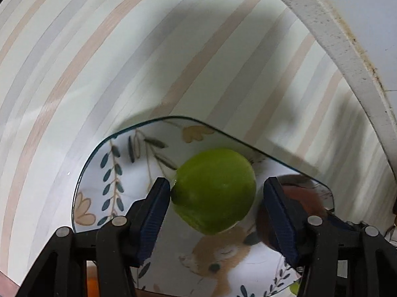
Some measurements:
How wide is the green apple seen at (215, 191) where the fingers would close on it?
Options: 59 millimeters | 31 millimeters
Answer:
59 millimeters
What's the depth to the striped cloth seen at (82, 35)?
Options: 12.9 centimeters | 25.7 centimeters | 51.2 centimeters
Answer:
12.9 centimeters
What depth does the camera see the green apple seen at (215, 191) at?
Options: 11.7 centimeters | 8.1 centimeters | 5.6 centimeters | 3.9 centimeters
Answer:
11.7 centimeters
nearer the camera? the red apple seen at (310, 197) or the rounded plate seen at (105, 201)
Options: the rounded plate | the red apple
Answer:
the rounded plate
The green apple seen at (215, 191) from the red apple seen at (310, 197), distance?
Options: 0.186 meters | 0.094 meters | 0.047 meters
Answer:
0.094 meters
